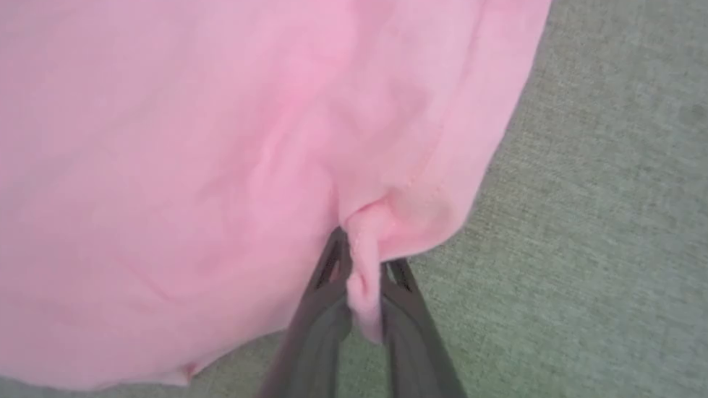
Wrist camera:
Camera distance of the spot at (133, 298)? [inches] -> 3.9
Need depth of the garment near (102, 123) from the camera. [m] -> 0.107
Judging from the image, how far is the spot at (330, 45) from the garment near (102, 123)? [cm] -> 7.4
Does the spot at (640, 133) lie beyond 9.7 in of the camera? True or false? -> false
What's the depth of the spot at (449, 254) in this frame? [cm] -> 10.2
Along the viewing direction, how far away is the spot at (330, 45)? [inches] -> 4.2
